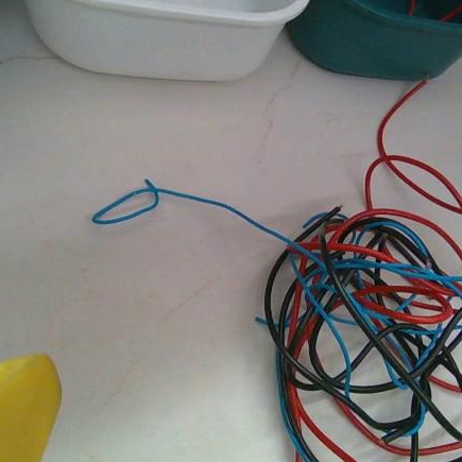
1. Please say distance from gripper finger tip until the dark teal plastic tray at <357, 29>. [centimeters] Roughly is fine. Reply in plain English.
Straight-line range from the fingertips to the dark teal plastic tray at <357, 29>: 24 cm.
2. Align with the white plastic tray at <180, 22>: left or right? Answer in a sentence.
To center on the white plastic tray at <180, 22>, the arm must translate left.
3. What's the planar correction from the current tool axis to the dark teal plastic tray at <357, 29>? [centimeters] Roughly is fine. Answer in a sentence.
The sideways and vertical offset from the gripper's axis to the dark teal plastic tray at <357, 29> is 6 cm to the right and 7 cm up.
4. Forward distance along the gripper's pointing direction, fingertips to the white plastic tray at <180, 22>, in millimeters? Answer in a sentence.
The along-axis distance from the fingertips to the white plastic tray at <180, 22> works out to 156 mm.
